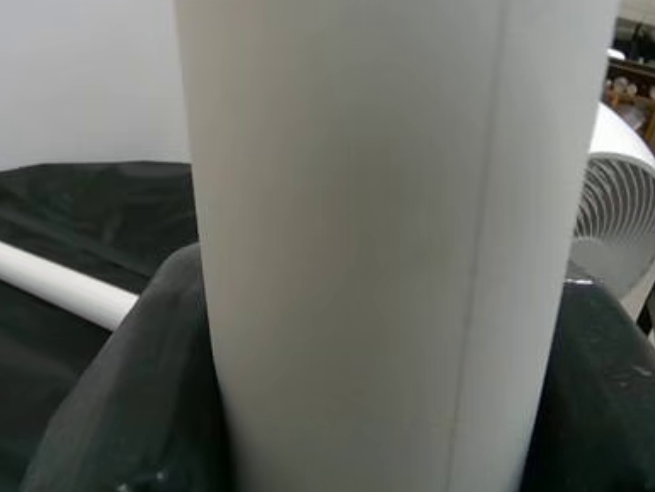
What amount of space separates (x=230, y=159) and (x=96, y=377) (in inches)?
0.97

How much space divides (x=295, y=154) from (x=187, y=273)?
1.05 inches

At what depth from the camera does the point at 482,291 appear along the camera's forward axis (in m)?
0.056

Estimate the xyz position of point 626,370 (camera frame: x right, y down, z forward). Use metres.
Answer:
(0.026, 0.011, 0.063)

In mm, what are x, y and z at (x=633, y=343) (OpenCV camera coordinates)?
(29, 9, 66)

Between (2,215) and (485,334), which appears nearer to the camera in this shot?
(485,334)

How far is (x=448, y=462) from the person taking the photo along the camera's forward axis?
0.205 feet

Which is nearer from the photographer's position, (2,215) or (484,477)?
(484,477)

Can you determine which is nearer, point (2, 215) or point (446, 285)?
point (446, 285)

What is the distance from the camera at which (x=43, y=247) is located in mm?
614

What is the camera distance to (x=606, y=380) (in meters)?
0.062

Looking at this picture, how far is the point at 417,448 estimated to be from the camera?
0.201 feet

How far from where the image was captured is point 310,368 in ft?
0.192

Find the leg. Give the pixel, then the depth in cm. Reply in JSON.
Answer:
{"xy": [402, 201], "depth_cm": 5.3}

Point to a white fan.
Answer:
(630, 201)

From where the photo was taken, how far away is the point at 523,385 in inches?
2.45

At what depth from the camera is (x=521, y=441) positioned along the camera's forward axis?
6.6cm

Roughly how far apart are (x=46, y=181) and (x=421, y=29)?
27.03 inches
